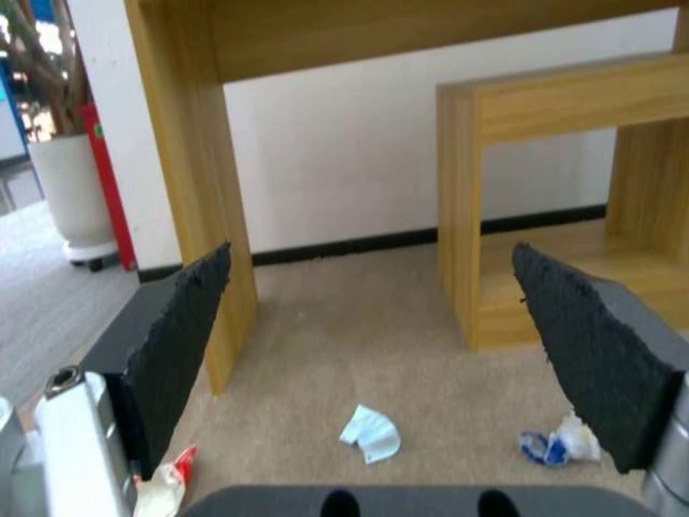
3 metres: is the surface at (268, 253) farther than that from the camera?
no
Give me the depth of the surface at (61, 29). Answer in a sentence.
The distance between the lens and the surface at (61, 29) is 1.54 metres.
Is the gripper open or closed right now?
It's open.
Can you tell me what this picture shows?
A gripper with two dark, rough-edged fingers faces a carpeted floor with a few crumpled scraps on it, with light wooden furniture against a white wall behind and a potted plant off to the left.
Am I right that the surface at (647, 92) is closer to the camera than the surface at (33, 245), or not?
yes
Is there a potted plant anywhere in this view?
Yes, there's one in a white pot at the upper left.
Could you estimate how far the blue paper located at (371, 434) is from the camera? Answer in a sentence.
As far as I can tell, the blue paper located at (371, 434) is 0.69 metres from the camera.
